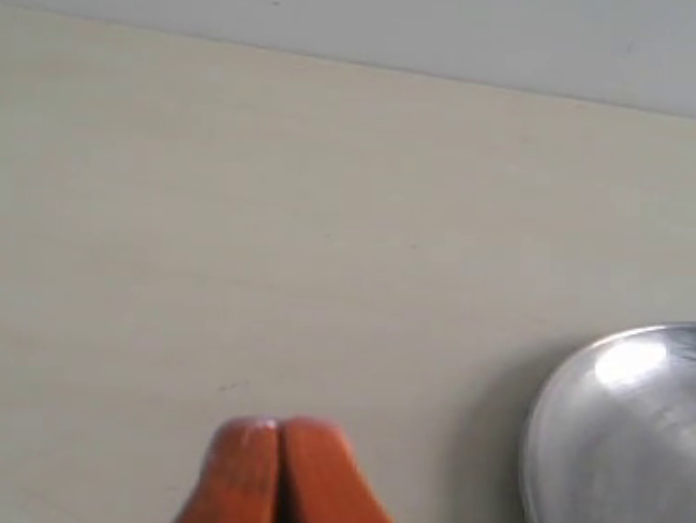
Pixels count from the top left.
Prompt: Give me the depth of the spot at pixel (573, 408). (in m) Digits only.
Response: 0.396

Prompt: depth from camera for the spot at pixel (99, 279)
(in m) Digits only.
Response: 0.415

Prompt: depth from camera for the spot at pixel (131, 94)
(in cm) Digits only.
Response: 56.4

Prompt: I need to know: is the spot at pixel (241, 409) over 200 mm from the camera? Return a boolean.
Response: true

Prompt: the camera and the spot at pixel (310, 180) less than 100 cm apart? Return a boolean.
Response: true

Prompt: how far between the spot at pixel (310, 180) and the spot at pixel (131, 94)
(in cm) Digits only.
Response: 13.4

